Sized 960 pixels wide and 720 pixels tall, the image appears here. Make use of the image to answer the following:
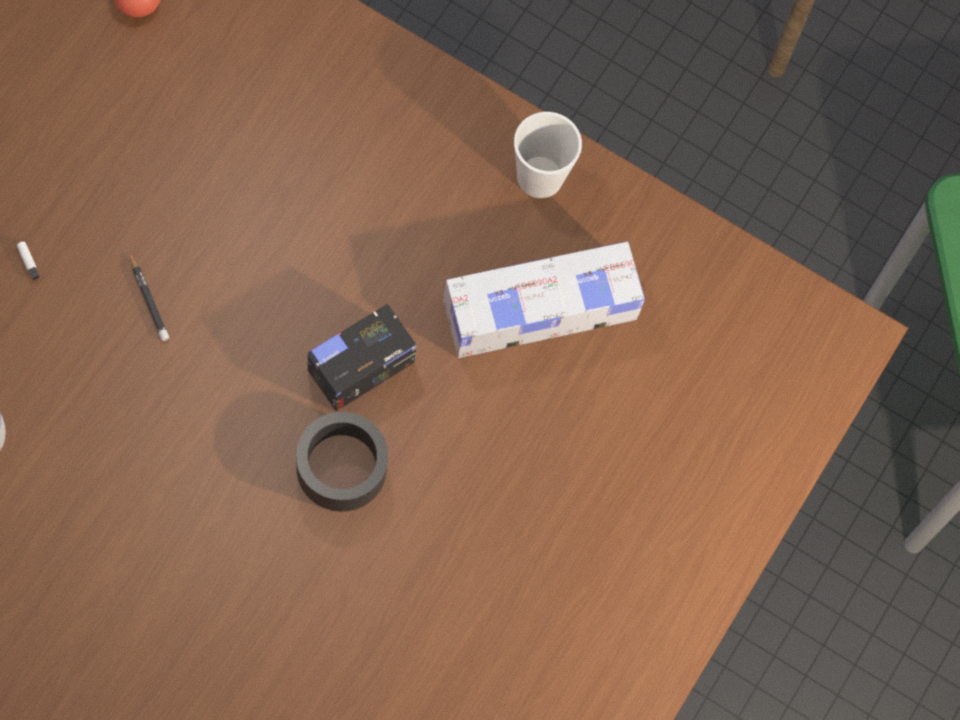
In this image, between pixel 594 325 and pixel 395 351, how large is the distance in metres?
0.239

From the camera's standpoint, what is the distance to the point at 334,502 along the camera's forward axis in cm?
257.8

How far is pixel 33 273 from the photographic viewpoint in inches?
105.04

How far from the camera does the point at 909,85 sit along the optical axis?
3843 millimetres

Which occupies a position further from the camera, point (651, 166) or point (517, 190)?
point (651, 166)

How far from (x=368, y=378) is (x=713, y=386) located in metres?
0.395

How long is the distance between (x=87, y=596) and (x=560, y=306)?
0.607 metres

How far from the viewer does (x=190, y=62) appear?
2.778 meters

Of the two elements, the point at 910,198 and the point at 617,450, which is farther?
the point at 910,198

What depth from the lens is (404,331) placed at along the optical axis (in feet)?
8.593

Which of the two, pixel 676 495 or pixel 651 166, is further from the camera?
pixel 651 166

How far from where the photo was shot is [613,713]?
255.8cm

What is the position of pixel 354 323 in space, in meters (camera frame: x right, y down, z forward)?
(-0.142, -0.041, 2.685)

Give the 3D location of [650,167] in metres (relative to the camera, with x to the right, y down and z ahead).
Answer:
(0.270, -0.305, 3.762)

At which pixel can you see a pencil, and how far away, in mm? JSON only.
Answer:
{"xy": [149, 300], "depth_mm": 2668}

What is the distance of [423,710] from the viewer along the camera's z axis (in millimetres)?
2545

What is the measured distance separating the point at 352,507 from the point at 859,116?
1533 millimetres

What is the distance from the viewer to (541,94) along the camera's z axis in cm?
379.1
